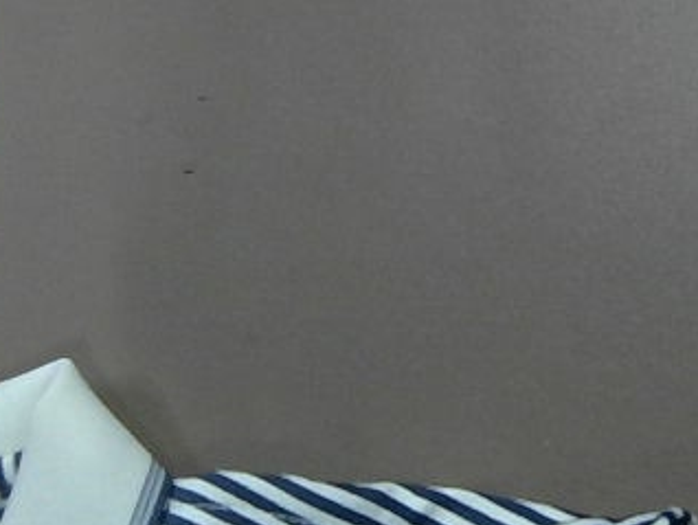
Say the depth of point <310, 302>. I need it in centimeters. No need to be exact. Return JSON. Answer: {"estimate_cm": 26}
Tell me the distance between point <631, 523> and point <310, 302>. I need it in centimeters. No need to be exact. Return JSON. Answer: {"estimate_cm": 10}
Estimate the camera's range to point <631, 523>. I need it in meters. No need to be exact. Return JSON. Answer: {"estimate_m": 0.20}
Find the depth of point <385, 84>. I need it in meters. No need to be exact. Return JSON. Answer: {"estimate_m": 0.26}
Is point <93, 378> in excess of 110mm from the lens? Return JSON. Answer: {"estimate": true}
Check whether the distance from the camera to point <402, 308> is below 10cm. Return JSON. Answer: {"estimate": false}
